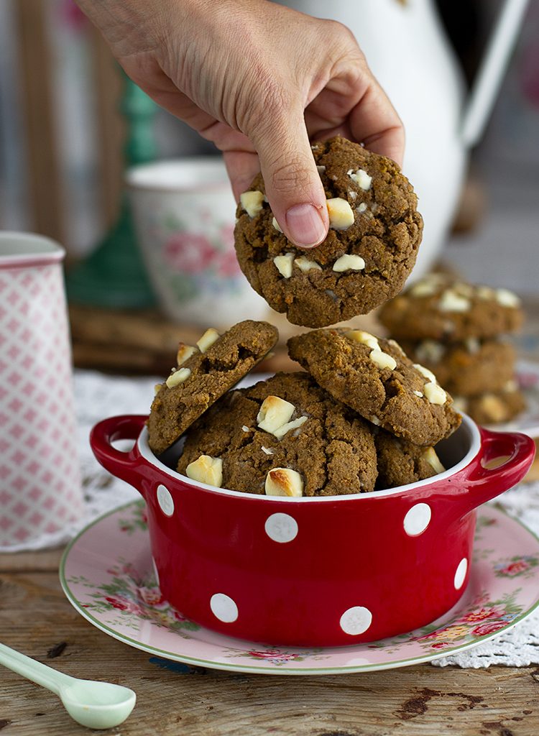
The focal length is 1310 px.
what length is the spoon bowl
My estimate is 0.025 meters.
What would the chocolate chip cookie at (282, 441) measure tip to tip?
Maybe 0.068 meters.
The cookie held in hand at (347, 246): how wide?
Roughly 0.069 meters.
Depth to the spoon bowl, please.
0.447 meters, roughly.
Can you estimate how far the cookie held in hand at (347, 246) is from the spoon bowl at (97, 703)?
~0.187 meters
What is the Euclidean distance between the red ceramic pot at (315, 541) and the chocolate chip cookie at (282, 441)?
That's roughly 0.041 meters.
